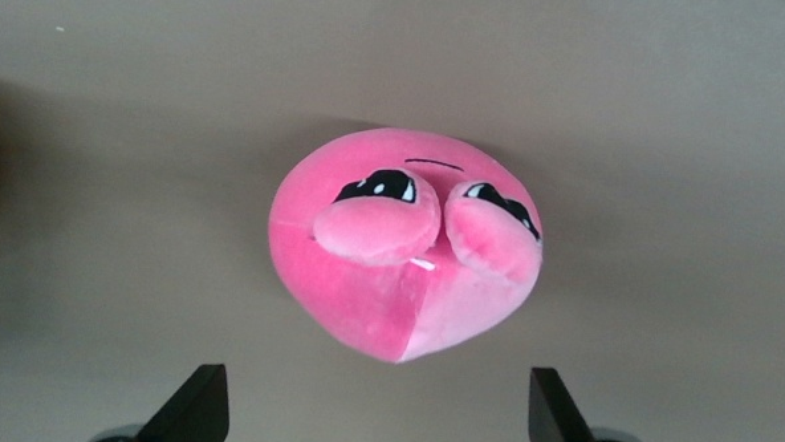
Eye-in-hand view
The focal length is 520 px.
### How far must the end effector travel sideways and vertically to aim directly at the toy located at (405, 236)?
0.6 cm to the right; 3.3 cm up

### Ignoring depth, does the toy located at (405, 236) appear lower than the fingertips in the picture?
no

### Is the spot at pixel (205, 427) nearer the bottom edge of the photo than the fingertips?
yes

